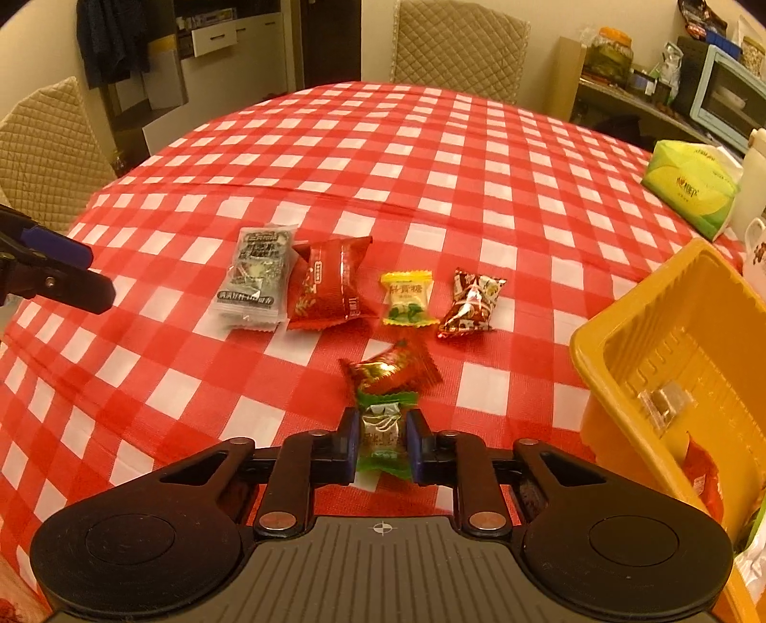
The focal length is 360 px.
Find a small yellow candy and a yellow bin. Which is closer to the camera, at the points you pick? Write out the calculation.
Small yellow candy: at (407, 297), depth ≈ 21.4 cm
Yellow bin: at (637, 311), depth ≈ 13.9 cm
Depths: 13.9 < 21.4
Closer: yellow bin
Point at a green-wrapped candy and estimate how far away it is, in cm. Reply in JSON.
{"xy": [384, 439], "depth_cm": 13.9}
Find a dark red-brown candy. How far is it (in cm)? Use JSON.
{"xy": [472, 304], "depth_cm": 20.7}
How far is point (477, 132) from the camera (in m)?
0.41
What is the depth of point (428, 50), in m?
0.90
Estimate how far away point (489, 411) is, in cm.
18.2
